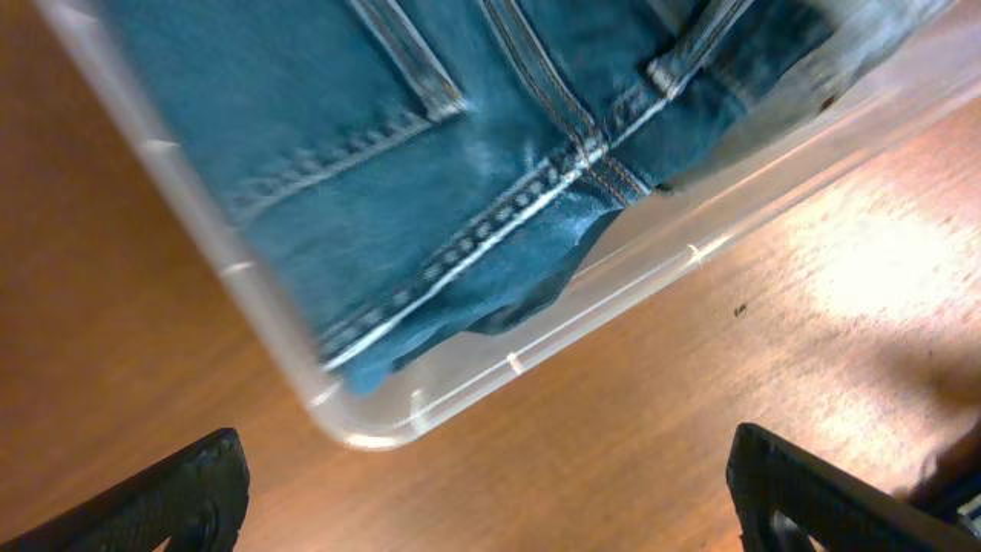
To reach the blue garment at pixel (417,137), the hand has to go left.
Relative to my fingers, the container at pixel (925,83) is on my right.
In end-effector coordinates, the vertical delta from the gripper's pointing axis to the blue garment at pixel (417,137) is 3.8 centimetres up.
In the gripper's frame, the container at pixel (925,83) sits relative to its pointing line, up or down, at 4.3 centimetres up.
